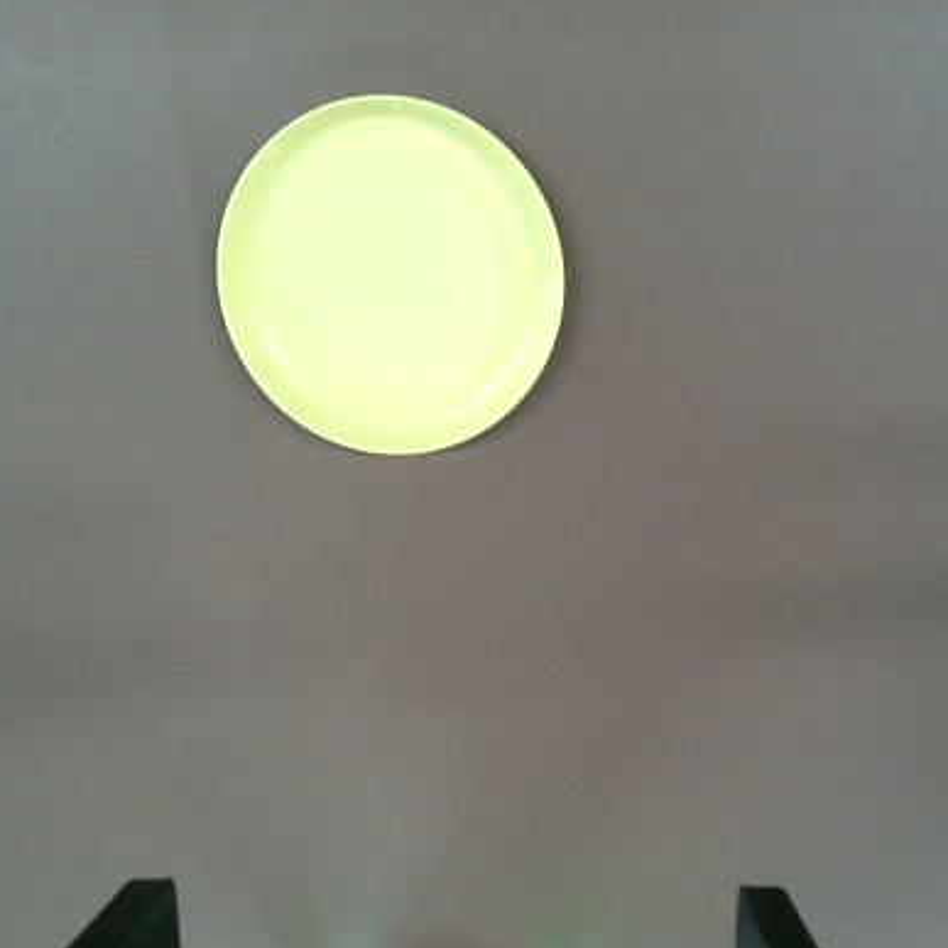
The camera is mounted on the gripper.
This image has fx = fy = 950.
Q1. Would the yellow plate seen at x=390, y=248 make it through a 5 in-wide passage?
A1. No

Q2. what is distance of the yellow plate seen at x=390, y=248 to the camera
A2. 51.2 cm

